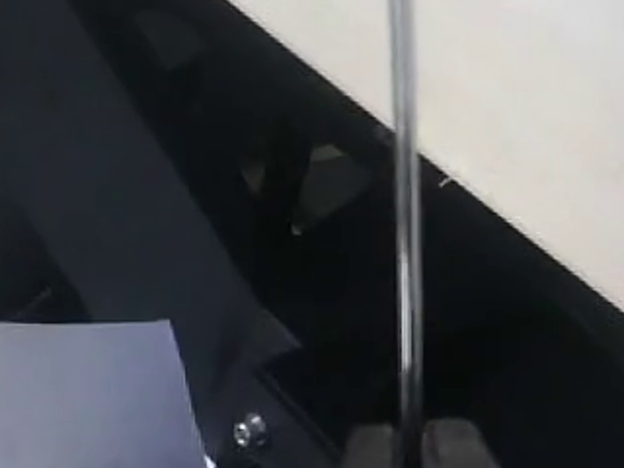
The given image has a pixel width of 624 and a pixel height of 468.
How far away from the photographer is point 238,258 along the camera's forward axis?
0.41 metres

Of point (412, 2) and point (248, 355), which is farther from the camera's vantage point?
point (248, 355)

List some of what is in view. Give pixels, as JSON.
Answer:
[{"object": "skewer", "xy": [400, 104]}]

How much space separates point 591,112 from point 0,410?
17.4cm

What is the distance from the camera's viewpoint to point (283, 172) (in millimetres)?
446

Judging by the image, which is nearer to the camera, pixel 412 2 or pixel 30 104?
pixel 412 2

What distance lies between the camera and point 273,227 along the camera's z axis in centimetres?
43.4

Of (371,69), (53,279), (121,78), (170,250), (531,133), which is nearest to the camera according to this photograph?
(531,133)

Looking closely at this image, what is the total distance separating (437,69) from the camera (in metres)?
0.22

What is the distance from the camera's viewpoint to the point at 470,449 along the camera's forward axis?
10.4 centimetres

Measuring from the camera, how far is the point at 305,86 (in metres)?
0.26

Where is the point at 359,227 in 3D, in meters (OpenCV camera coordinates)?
(0.022, -0.003, 0.438)

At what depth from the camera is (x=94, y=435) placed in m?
0.29

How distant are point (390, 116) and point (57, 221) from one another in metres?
0.24

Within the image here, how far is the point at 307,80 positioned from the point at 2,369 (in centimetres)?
11.5

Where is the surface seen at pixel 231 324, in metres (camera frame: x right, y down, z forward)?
(-0.036, 0.040, 0.433)

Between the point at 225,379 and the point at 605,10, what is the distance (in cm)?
31.1

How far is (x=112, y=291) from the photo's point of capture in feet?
1.46
